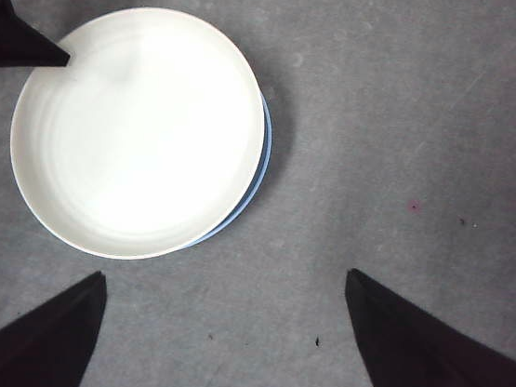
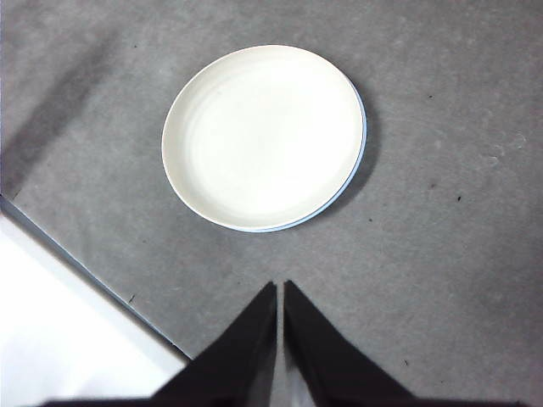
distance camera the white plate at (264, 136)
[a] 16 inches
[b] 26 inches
[a] 16 inches

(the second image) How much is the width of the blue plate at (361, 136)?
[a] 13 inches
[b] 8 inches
[b] 8 inches

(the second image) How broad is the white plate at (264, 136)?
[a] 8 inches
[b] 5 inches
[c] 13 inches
[a] 8 inches

